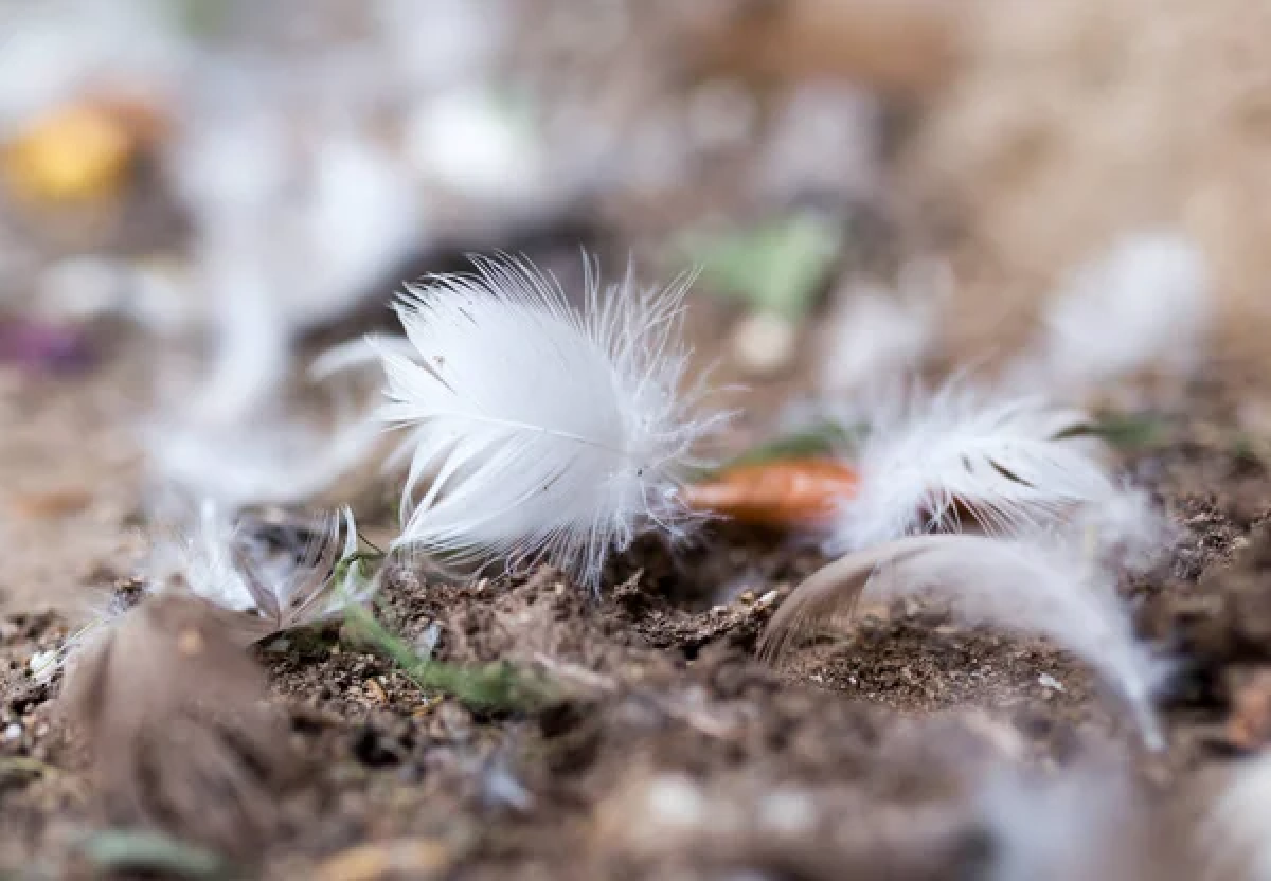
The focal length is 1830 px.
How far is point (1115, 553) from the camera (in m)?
0.214
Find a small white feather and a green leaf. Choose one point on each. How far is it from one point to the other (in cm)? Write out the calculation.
Small white feather: at (994, 600), depth ≈ 20.8 cm
Green leaf: at (456, 676), depth ≈ 19.9 cm
Difference in the image plane ≈ 6.1 cm
Depth difference = 20.8 - 19.9 = 0.9 cm
Total distance = sqrt(difference in the image plane^2 + depth difference^2) = sqrt(6.1^2 + 0.9^2) = 6.2 cm
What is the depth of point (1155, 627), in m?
0.194
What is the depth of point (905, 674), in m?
0.213
